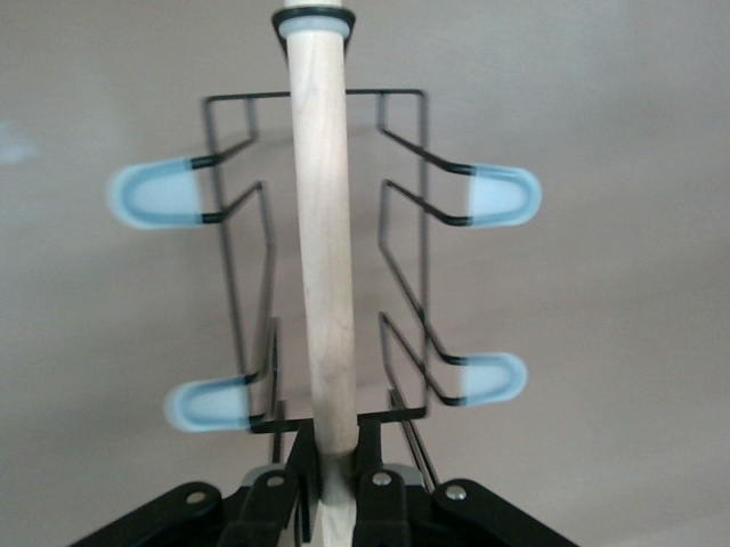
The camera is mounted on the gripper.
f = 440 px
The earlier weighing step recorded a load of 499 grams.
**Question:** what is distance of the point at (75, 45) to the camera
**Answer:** about 0.335m

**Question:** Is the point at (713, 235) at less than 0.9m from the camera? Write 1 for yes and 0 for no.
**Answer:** 1

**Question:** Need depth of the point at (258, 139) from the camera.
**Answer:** about 0.366m

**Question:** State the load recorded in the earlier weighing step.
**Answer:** 499 grams

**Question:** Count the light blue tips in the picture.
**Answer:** Four

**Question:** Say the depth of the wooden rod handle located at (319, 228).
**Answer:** about 0.117m

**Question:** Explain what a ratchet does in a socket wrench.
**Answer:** It lets the handle swing back freely while turning the fastener in only one direction.

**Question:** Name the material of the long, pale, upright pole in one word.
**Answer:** Wood

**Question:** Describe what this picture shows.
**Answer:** A black gripper is at a pale wooden rod in front of a black wire rack with light blue tips, against a plain greyish surface.

